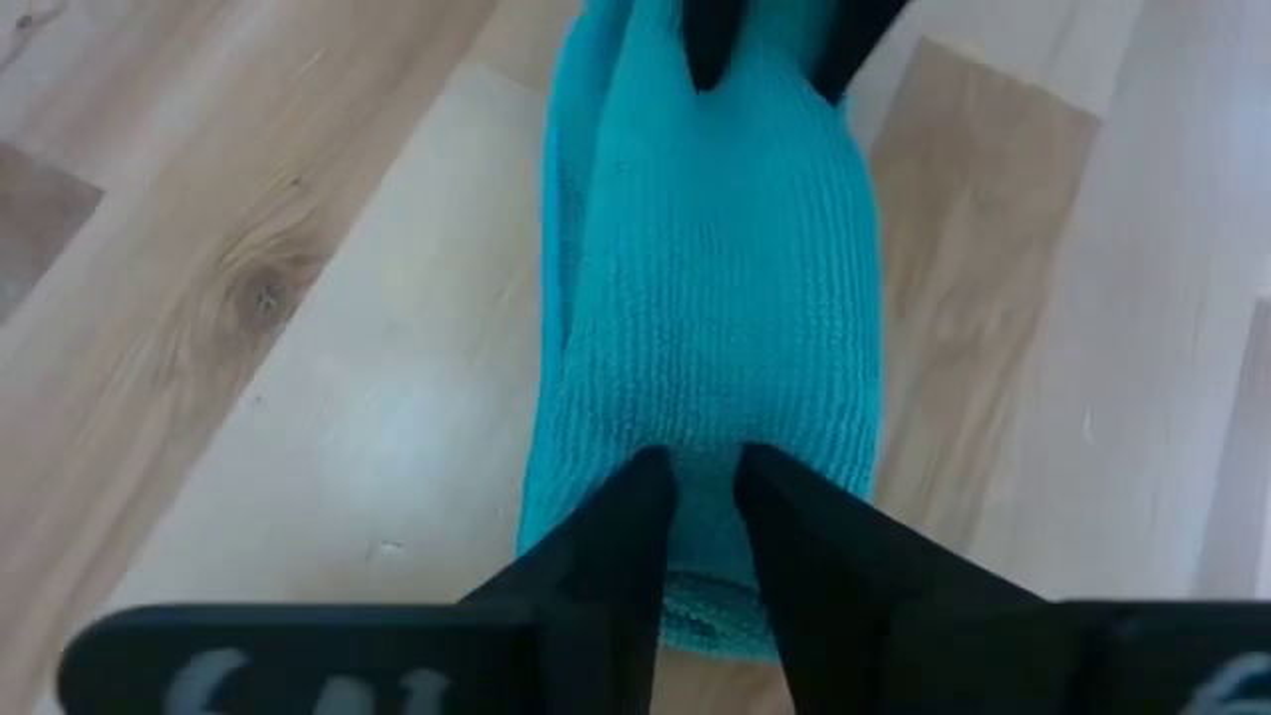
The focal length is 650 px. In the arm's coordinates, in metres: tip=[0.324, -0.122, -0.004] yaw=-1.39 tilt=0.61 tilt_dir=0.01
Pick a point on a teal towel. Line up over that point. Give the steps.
Teal towel: pixel (711, 330)
Going straight down, the gripper lands at: (700, 476)
Error right in the image ≈ 0.000 m
Error up in the image ≈ 0.022 m
Image right, in the arm's axes = (cos(yaw), sin(yaw)) = (cos(-1.39), sin(-1.39)) = (0.180, -0.984)
Image up, in the arm's axes = (-sin(yaw), cos(yaw)) = (0.984, 0.180)
Move = error right × image right + error up × image up = 0.000 × (0.180, -0.984) + 0.022 × (0.984, 0.180) = (0.022, 0.004) m
Target = tip + move = (0.324, -0.122) + (0.022, 0.004) = (0.346, -0.118) m
Distance to move = √(0.022² + 0.004²) = 0.022 m
Lined up before moving (within 0.02 m)? 0.022 ≥ 0.02, so no
